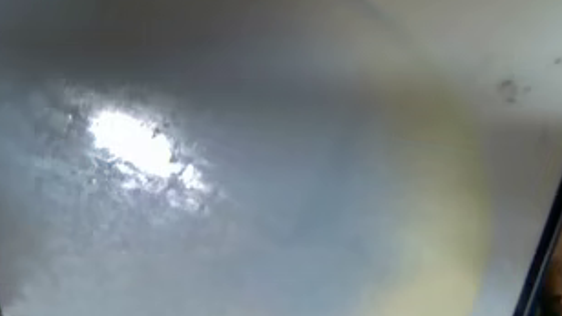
**Question:** If I'm looking through this camera, how far away is point [73, 101] in cm?
**Answer:** around 7.0 centimetres

**Question:** If I'm looking through this camera, how far away is point [10, 73] in cm?
**Answer:** around 6.8 centimetres

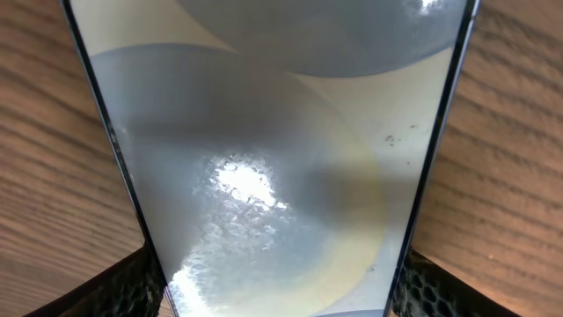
**Question:** If I'm looking through this camera, how far away is point [152, 203] in cm?
**Answer:** around 7.1 centimetres

**Question:** If I'm looking through this camera, how far away is point [540, 196] in cm?
**Answer:** around 8.3 centimetres

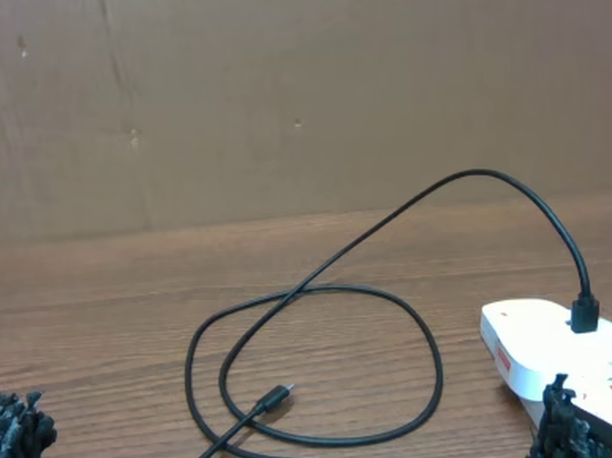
**Question:** If I'm looking through this camera, how far away is point [514, 125] in cm?
**Answer:** around 61.2 centimetres

**Question:** If I'm looking through this camera, how far away is point [462, 395] in cm?
**Answer:** around 34.9 centimetres

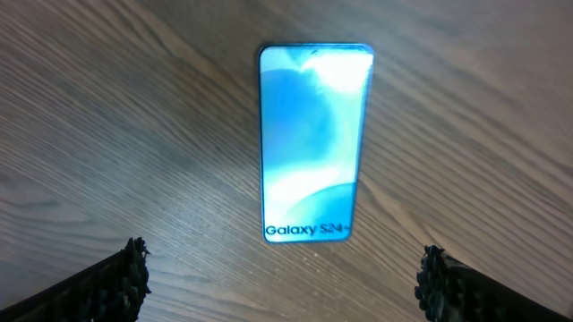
**Question:** If I'm looking through this camera, how far away is point [189, 226] in cm?
**Answer:** around 24.6 centimetres

**Question:** If I'm looking through this camera, how far away is point [257, 140] in cm?
**Answer:** around 22.0 centimetres

